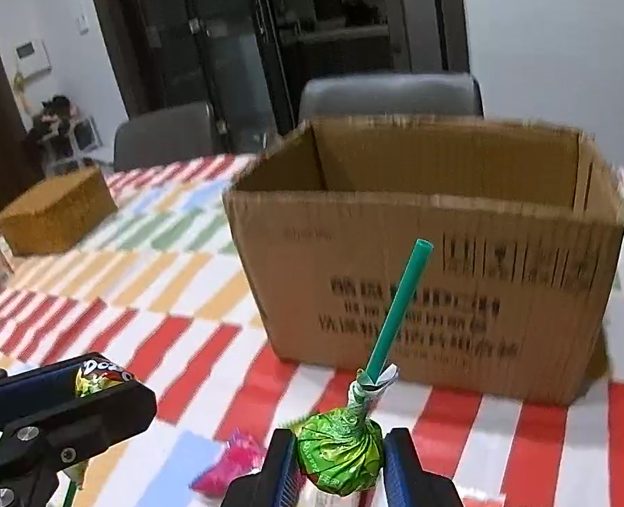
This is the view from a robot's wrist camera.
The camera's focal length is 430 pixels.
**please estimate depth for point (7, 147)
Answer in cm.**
184.6 cm

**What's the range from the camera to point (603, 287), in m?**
0.182 m

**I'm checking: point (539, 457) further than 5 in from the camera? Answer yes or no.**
Yes

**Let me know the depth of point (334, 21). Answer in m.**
3.432 m

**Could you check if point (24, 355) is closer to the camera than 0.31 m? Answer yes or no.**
No

